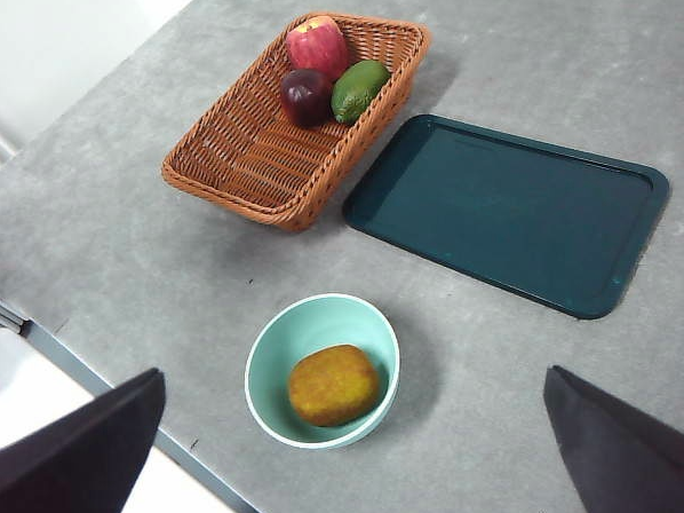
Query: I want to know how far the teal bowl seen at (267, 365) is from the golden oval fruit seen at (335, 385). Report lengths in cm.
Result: ~6.4 cm
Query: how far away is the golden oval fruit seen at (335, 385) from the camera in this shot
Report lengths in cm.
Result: ~38.3 cm
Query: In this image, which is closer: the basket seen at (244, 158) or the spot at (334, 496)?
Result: The spot at (334, 496)
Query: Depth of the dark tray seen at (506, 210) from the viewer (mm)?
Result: ~474 mm
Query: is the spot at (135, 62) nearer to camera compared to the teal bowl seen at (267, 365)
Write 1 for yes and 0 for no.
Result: 0
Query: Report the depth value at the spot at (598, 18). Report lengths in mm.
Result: ~588 mm
